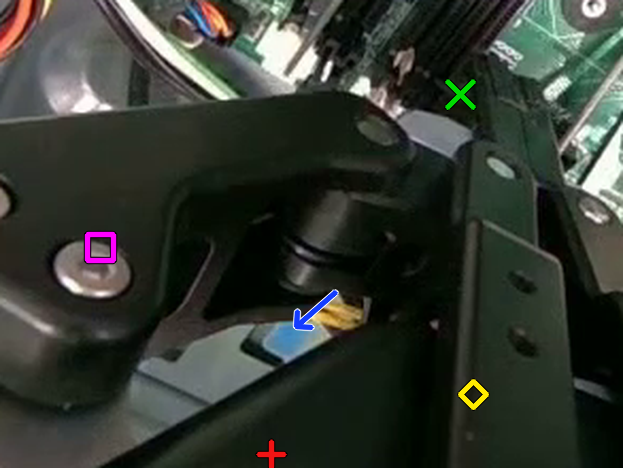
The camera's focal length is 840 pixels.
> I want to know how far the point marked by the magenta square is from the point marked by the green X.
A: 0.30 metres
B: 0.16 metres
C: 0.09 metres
C: 0.09 metres
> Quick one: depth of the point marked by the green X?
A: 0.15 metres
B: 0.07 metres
A: 0.15 metres
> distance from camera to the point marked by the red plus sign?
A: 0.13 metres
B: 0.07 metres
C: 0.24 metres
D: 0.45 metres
B: 0.07 metres
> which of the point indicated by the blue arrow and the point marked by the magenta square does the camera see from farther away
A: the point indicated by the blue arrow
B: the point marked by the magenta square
A: the point indicated by the blue arrow
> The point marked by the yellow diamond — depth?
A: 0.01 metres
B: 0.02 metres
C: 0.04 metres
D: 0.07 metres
D: 0.07 metres
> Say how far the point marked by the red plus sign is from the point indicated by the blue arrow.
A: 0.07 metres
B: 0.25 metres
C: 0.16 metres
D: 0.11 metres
C: 0.16 metres
